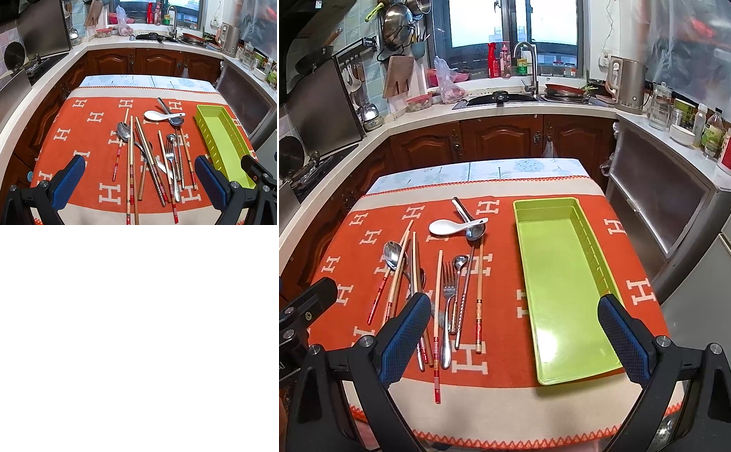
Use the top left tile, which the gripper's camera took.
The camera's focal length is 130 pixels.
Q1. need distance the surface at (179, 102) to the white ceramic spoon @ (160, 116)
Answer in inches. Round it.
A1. 5in

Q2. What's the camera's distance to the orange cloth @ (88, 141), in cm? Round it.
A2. 33cm

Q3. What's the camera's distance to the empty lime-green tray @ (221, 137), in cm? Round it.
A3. 34cm

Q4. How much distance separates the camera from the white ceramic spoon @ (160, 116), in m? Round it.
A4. 0.39m

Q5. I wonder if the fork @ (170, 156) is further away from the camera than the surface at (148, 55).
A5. nope

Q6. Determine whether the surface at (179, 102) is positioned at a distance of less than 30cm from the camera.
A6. nope

